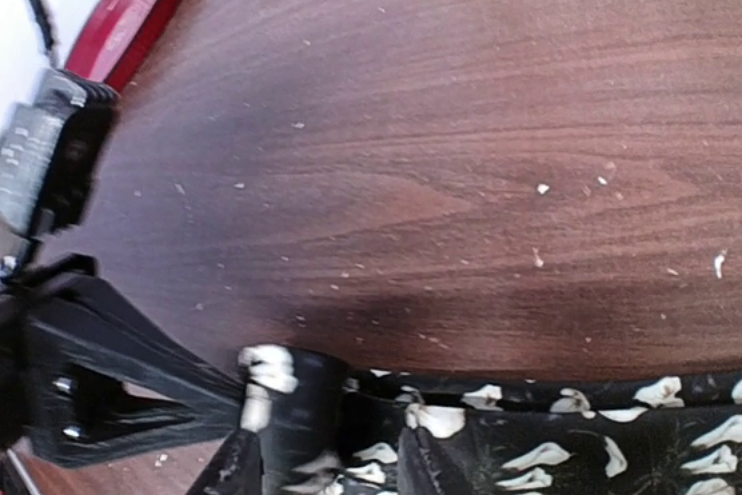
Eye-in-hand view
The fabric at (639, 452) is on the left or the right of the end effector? right
